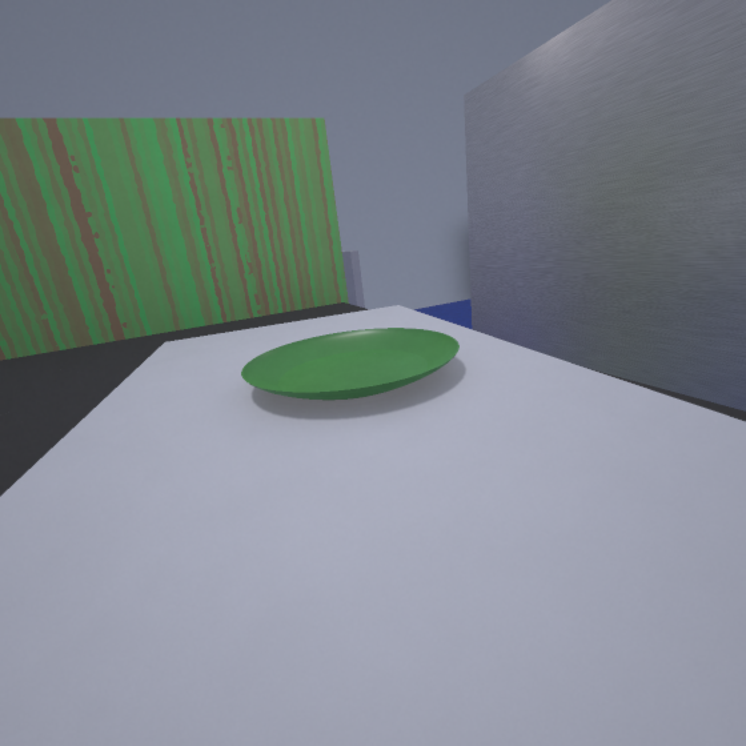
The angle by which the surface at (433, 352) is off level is 28 deg.
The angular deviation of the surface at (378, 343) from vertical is 64 deg.
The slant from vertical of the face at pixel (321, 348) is 61 deg.
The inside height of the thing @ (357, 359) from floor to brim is 17 millimetres.
